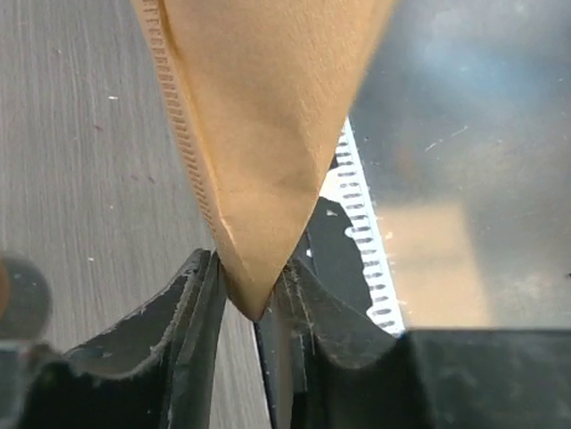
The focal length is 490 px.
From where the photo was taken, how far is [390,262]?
45.2 centimetres

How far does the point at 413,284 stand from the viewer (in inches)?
17.69

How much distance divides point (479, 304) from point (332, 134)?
0.398 m

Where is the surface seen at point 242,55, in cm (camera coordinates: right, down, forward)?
(-0.9, -3.1, 9.5)

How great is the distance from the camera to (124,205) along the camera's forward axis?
0.428 metres

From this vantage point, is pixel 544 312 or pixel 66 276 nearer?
pixel 66 276

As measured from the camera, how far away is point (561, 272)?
18.79 inches

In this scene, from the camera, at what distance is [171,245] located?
0.425m

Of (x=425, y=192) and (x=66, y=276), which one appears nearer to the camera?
(x=66, y=276)

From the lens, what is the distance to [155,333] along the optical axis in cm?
8.2

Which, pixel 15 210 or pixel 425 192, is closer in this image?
pixel 15 210

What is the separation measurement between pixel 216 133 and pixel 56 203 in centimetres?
36.5

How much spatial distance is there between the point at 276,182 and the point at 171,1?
43 mm

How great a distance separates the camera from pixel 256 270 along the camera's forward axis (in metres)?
0.118

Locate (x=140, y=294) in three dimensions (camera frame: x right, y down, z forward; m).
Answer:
(-0.123, 0.067, 0.408)

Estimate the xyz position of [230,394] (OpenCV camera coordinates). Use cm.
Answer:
(-4.5, 14.6, 39.6)

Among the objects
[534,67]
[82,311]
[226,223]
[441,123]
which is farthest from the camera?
[534,67]

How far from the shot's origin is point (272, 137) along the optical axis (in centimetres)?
10.5

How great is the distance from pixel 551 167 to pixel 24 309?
52.0cm

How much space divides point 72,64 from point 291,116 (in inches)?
17.20

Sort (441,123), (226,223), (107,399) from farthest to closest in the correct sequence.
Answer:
(441,123), (226,223), (107,399)

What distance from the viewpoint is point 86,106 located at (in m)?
0.452

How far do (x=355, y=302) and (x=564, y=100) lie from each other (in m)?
0.336
